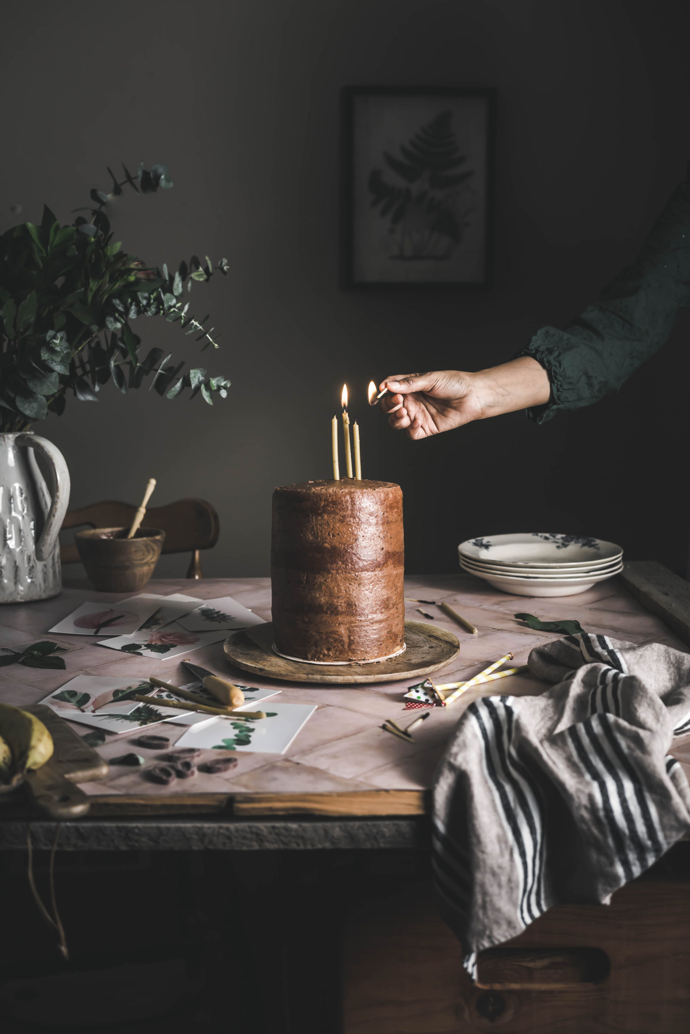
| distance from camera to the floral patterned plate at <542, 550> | 1882 mm |
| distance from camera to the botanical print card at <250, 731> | 1164 mm |
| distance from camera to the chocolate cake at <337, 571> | 1300 mm |
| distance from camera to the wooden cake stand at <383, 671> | 1290 mm |
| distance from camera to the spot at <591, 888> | 1017 mm |
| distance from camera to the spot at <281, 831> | 1035 mm |
